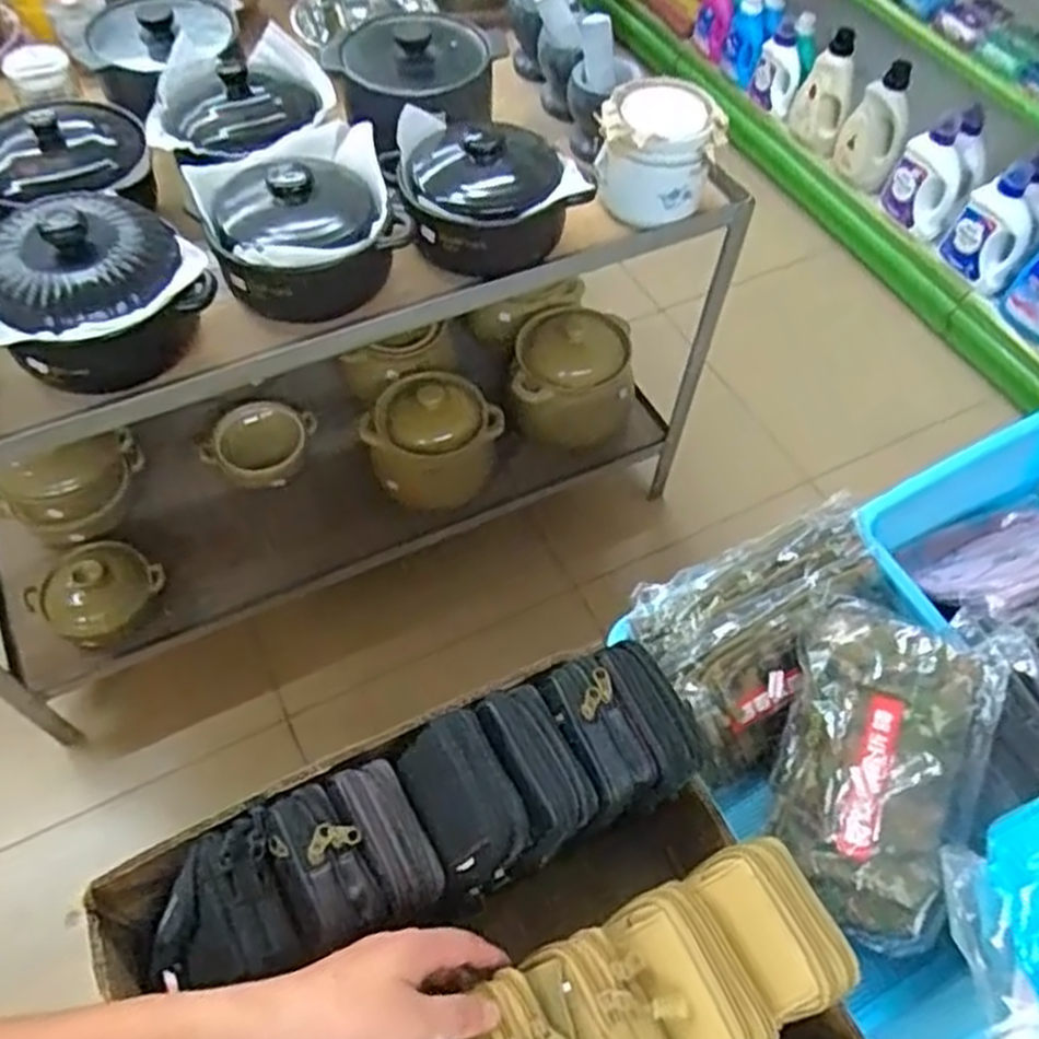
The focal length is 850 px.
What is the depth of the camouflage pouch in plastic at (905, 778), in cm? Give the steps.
Edges: (927, 629), (846, 936)
True size: about 25.6 cm
Size in the image = sqrt((927 - 846)^2 + (936 - 629)^2) = 318 px
Depth = focal length * true size / size in the image = 850 * 25.6 / 318 = 68.4 cm
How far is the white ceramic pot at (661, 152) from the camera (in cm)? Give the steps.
Edges: (655, 77), (655, 228)
True size: about 20.7 cm
Size in the image = 228 - 77 = 151 px
Depth = focal length * true size / size in the image = 850 * 20.7 / 151 = 116.5 cm
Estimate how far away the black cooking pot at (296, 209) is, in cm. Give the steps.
Edges: (213, 255), (389, 190)
True size: about 23.7 cm
Size in the image = sqrt((389 - 213)^2 + (255 - 190)^2) = 188 px
Depth = focal length * true size / size in the image = 850 * 23.7 / 188 = 107.2 cm
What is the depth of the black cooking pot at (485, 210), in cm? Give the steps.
Edges: (398, 188), (596, 188)
True size: about 26.0 cm
Size in the image = 596 - 398 = 198 px
Depth = focal length * true size / size in the image = 850 * 26.0 / 198 = 111.6 cm
